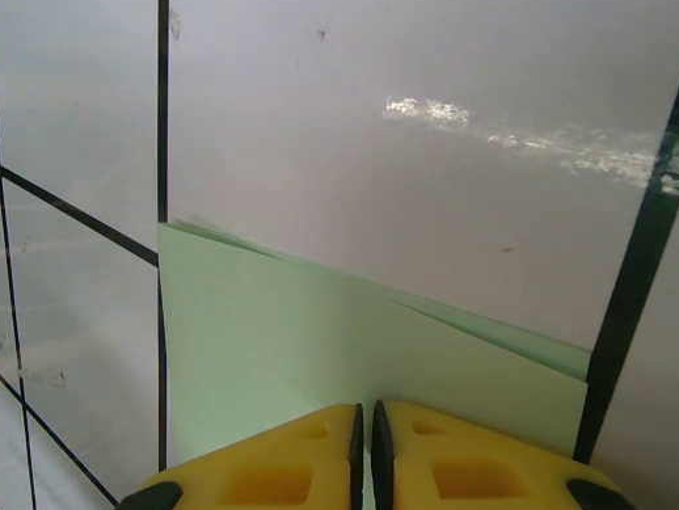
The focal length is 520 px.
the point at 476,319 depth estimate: 7.7 cm.
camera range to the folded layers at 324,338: 9.8 cm.
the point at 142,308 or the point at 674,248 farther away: The point at 142,308.
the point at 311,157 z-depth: 9.1 cm.
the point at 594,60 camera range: 5.9 cm.
